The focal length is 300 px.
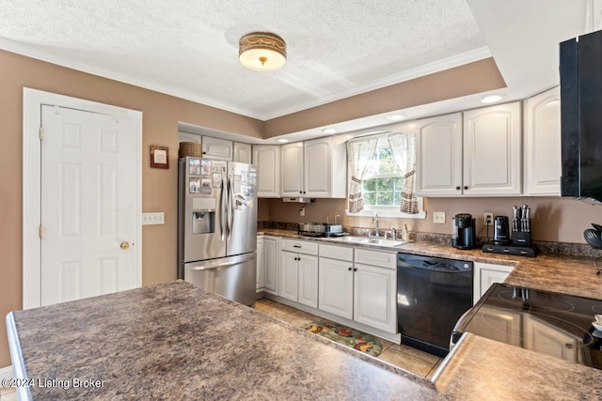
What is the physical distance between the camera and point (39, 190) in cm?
227

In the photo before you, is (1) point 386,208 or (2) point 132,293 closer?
(2) point 132,293

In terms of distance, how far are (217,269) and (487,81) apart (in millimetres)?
2999

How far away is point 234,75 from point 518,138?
2.44 metres

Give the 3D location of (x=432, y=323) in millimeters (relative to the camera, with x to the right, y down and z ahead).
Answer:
(1092, 1026, 2467)

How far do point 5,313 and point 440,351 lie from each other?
3341 mm

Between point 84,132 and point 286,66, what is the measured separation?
1.78 meters

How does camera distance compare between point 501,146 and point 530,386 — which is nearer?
point 530,386

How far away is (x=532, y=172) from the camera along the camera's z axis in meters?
2.25

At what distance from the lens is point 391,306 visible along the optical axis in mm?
2711

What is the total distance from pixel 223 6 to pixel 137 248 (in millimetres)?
2173

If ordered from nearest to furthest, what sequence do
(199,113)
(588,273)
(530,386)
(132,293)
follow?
(530,386) → (132,293) → (588,273) → (199,113)

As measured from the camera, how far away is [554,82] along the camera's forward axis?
2.00m

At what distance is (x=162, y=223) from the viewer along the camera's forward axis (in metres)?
2.95

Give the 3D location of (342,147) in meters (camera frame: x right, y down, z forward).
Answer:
(0.53, -0.67, 3.76)

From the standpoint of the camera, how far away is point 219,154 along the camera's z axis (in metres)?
3.87

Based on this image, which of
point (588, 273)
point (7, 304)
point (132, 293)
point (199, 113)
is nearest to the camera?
point (132, 293)

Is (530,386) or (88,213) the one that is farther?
(88,213)

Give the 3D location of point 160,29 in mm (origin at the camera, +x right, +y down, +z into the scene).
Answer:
(-938, -1142, 1978)

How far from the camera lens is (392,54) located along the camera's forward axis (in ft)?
7.57

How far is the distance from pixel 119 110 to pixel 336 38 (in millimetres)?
1986

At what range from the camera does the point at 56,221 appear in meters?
2.34

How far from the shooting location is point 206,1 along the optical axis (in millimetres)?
1685
